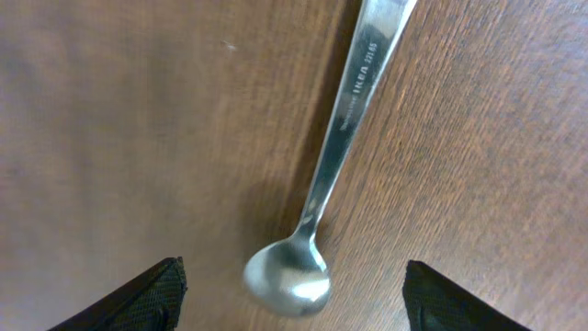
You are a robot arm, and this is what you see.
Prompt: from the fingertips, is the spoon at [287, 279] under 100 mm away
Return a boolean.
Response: True

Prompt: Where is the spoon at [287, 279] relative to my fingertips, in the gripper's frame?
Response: Left: 2 mm / down: 39 mm / forward: 36 mm

